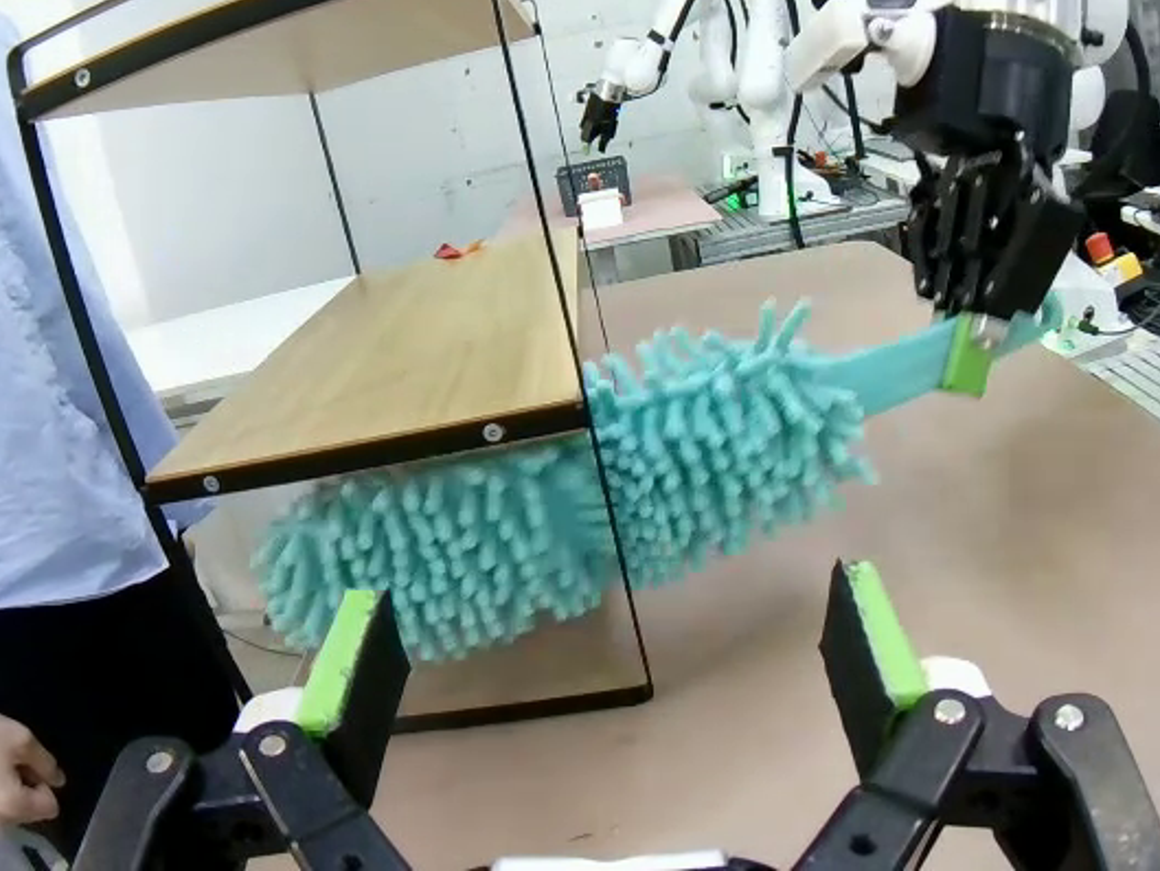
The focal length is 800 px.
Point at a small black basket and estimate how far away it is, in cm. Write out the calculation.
Position in the image: (608, 170)
Endpoints: (559, 193), (628, 178)
Size in pixels = √((628 - 559)² + (193 - 178)²) = 71 px
True size ≈ 19.7 cm
Depth = focal length · true size / size in pixels = 800 · 19.7 / 71 = 222.0 cm
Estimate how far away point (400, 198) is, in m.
3.506
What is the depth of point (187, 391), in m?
1.137
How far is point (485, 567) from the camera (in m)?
0.323
